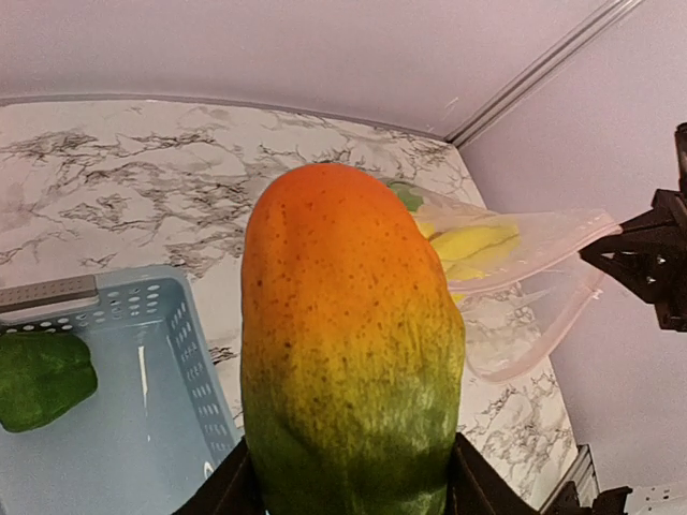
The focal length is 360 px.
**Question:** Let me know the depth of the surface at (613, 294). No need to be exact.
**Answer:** About 543 millimetres

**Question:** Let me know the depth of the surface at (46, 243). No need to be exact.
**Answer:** About 250 millimetres

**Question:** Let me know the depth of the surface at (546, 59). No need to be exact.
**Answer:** About 554 millimetres

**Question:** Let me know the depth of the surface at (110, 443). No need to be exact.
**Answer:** About 218 millimetres

